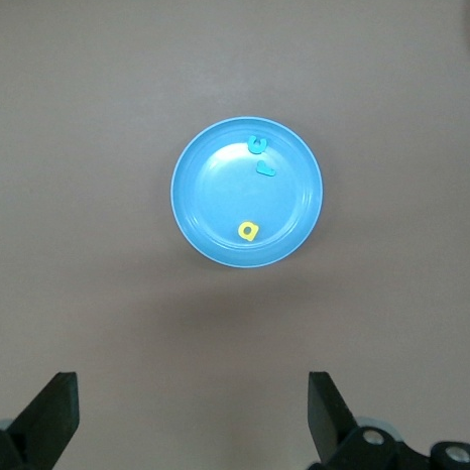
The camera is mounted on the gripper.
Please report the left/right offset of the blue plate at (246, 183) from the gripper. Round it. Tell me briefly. For the blue plate at (246, 183): 2 inches to the right.
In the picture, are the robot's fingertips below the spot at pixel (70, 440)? No.
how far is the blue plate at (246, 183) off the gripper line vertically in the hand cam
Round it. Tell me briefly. Just 4 inches up.
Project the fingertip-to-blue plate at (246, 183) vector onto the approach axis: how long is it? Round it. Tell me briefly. Around 15 inches to go.
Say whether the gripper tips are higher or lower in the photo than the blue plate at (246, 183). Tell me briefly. In the photo, the gripper tips appear lower than the blue plate at (246, 183).
